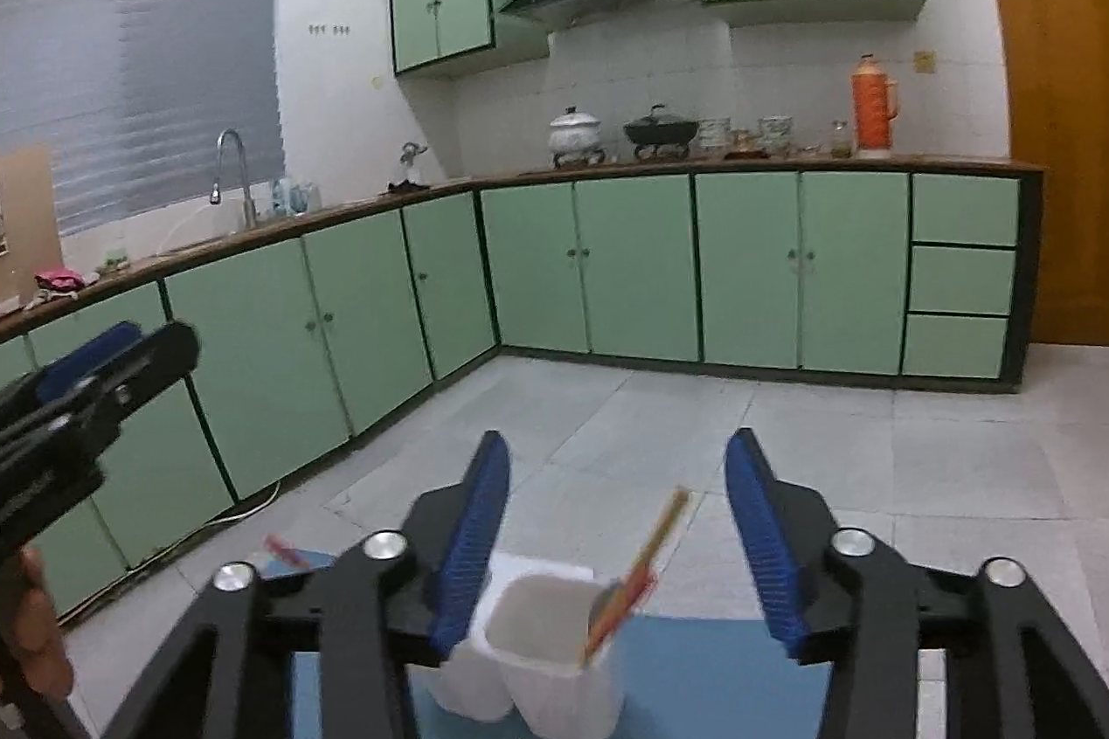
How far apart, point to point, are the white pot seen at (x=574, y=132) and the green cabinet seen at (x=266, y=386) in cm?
around 153.1 cm
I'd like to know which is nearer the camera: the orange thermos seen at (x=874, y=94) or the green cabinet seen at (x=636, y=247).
the orange thermos
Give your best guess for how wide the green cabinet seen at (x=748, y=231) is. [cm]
around 34.5 cm
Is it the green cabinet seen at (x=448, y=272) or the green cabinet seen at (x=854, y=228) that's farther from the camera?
the green cabinet seen at (x=448, y=272)
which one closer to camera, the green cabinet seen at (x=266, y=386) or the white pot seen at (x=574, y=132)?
the green cabinet
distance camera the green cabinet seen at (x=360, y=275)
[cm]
around 165.8 cm
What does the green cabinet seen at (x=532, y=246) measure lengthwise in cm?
around 69.2 cm
